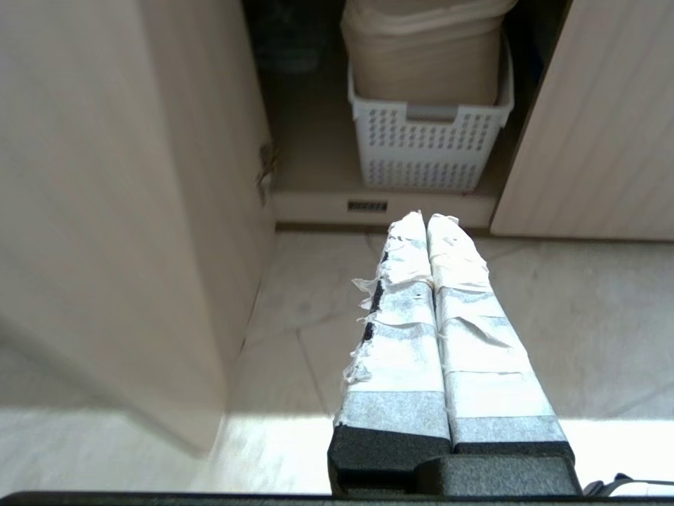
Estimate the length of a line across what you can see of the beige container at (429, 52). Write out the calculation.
Actual size ≈ 23.4 cm
Opposite edges: (348, 52), (500, 52)
Size in pixels = 500 - 348 = 152 px
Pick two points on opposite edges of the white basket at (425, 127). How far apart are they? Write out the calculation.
Actual size ≈ 25.0 cm
Opposite edges: (357, 137), (508, 116)
Size in pixels = √((508 - 357)² + (137 - 116)²) = 152 px
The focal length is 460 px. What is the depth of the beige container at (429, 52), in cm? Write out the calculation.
Depth = focal length · actual size / size in pixels = 460 · 23.4 / 152 = 70.8 cm
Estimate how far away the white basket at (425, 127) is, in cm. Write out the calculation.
Depth = focal length · actual size / size in pixels = 460 · 25.0 / 152 = 75.7 cm
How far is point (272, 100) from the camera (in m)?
1.03
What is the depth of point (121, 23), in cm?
38.0
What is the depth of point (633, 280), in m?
0.88
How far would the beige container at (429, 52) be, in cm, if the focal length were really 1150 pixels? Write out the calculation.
Depth = focal length · actual size / size in pixels = 1150 · 23.4 / 152 = 177.0 cm
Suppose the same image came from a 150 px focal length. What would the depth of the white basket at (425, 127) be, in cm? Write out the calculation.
Depth = focal length · actual size / size in pixels = 150 · 25.0 / 152 = 24.7 cm
